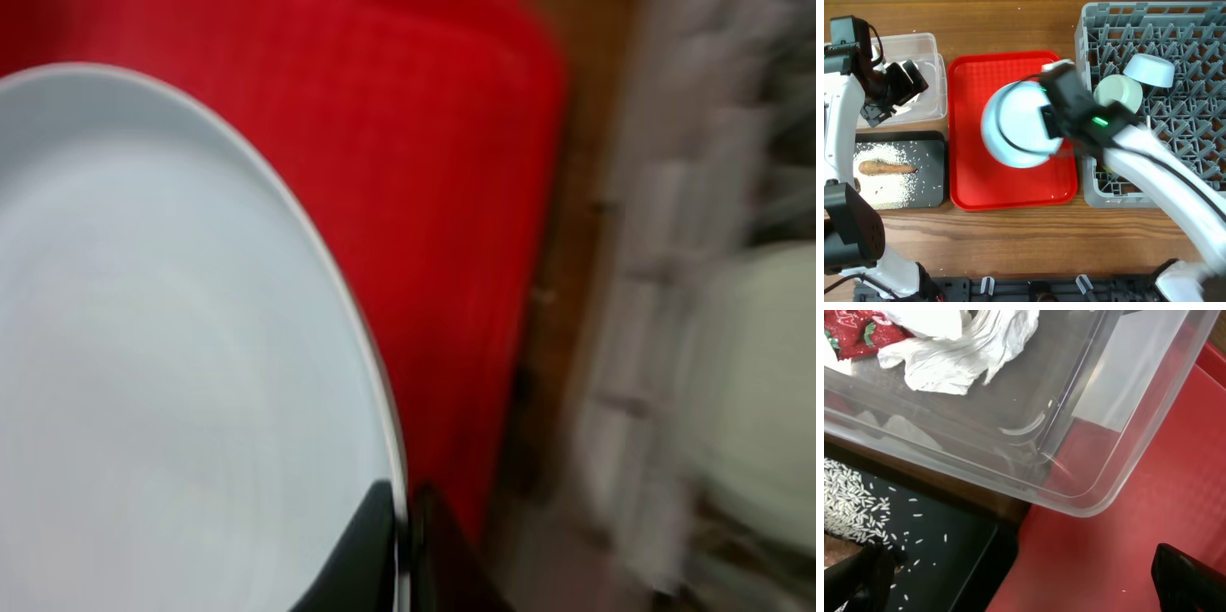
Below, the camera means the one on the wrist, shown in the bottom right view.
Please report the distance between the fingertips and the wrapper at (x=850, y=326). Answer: approximately 7.1 in
